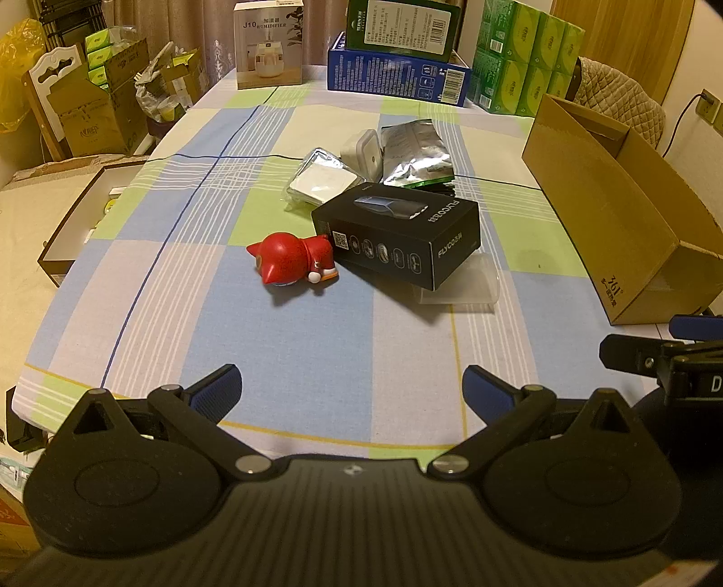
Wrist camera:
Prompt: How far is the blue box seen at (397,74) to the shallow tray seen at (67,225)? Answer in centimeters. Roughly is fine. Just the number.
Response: 80

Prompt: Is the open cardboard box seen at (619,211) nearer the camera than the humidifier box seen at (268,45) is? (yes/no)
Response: yes

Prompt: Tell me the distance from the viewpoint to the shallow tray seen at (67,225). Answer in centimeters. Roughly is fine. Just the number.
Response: 57

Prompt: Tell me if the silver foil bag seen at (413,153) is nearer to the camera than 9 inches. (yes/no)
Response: no

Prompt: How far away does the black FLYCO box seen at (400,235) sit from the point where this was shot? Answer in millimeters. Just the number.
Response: 241

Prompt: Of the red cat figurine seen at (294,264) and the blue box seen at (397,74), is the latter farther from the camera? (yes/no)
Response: yes

